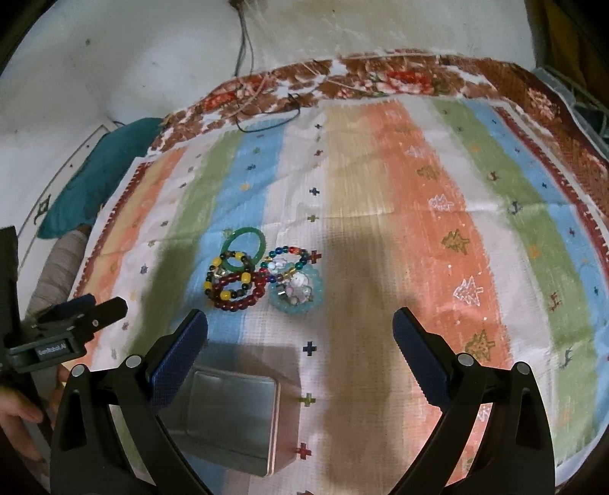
pixel (365,446) distance to camera (mm) ... 160
pixel (340,117) distance to camera (mm) ... 493
camera depth of pixel (360,419) (mm) ... 179
pixel (439,157) distance from lens (mm) ... 353
